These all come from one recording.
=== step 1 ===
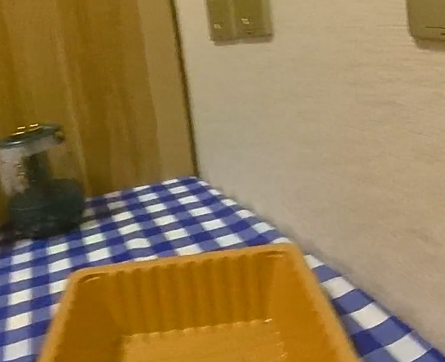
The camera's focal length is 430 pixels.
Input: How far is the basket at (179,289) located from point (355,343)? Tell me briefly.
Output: Straight-line distance, the basket at (179,289) to point (355,343): 167 millimeters.
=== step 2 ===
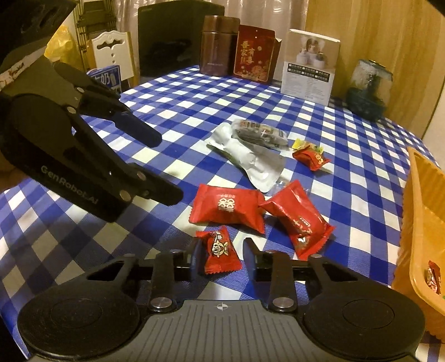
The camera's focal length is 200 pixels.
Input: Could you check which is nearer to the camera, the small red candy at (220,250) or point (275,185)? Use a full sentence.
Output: Of the small red candy at (220,250) and point (275,185), the one in front from the camera's view is the small red candy at (220,250).
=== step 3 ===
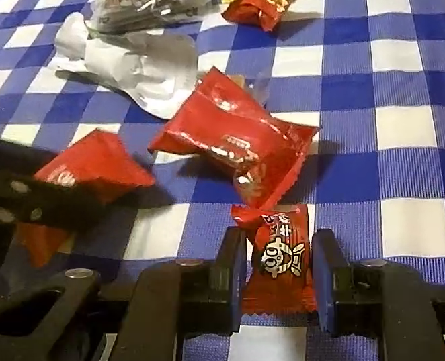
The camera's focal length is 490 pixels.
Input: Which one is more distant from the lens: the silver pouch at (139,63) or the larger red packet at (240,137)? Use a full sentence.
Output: From the camera's viewpoint, the farther of the silver pouch at (139,63) and the larger red packet at (240,137) is the silver pouch.
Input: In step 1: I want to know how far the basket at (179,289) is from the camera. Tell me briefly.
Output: The scene depth at the basket at (179,289) is 392 millimeters.
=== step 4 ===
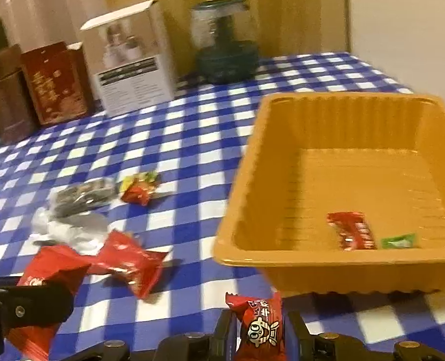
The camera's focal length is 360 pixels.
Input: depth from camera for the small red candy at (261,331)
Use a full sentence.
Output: The picture puts the small red candy at (261,331) at a depth of 130 millimeters.
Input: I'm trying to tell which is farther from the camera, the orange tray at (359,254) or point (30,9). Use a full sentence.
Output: Of the pair the orange tray at (359,254) and point (30,9), the one farther out is point (30,9).
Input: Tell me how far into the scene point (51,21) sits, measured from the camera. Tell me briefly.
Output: The distance between the lens and point (51,21) is 1413 millimeters.
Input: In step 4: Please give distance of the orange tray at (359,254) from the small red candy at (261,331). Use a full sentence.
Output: In the real scene, the orange tray at (359,254) and the small red candy at (261,331) are separated by 97 millimeters, point to point.
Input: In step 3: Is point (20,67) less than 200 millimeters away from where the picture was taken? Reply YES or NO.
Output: NO.
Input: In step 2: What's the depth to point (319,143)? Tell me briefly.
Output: The range from the camera to point (319,143) is 314 millimeters.
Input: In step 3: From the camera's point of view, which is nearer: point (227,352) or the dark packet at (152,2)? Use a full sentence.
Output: In the depth comparison of point (227,352) and the dark packet at (152,2), the closer one is point (227,352).
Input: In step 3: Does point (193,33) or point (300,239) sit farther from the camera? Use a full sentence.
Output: Comparing point (300,239) and point (193,33), the more distant object is point (193,33).
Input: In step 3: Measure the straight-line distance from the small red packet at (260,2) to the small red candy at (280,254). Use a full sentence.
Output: The straight-line distance between the small red packet at (260,2) and the small red candy at (280,254) is 195 millimeters.
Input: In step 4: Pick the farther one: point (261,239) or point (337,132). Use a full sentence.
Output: When point (261,239) and point (337,132) are compared by camera distance, the farther is point (337,132).
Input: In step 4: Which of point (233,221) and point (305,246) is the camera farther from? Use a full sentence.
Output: Comparing point (305,246) and point (233,221), the more distant object is point (305,246).
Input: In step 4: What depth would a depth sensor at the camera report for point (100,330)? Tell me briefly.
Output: Point (100,330) lies at roughly 265 millimeters from the camera.
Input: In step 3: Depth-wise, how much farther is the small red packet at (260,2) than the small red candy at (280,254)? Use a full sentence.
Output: Measured from the camera, the small red packet at (260,2) sits behind the small red candy at (280,254) by 148 millimeters.
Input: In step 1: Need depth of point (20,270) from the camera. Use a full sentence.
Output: By my estimate, point (20,270) is 544 millimeters from the camera.
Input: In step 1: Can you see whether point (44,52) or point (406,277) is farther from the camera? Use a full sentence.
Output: Of the pair point (44,52) and point (406,277), the one farther out is point (44,52).
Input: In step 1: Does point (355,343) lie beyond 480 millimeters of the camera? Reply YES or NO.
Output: NO.
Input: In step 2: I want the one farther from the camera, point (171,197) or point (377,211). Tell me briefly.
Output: For point (171,197) versus point (377,211), the deeper object is point (377,211).
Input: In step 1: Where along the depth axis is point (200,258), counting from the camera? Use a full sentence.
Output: Seen from the camera, point (200,258) lies at a depth of 395 millimeters.
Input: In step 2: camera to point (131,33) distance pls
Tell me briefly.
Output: Point (131,33) has a depth from the camera of 1201 millimeters.
